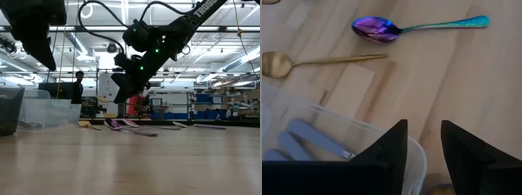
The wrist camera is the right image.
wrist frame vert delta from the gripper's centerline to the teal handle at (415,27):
6.7 centimeters up
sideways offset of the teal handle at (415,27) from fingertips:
0.4 centimeters left
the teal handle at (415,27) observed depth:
26.8 centimeters
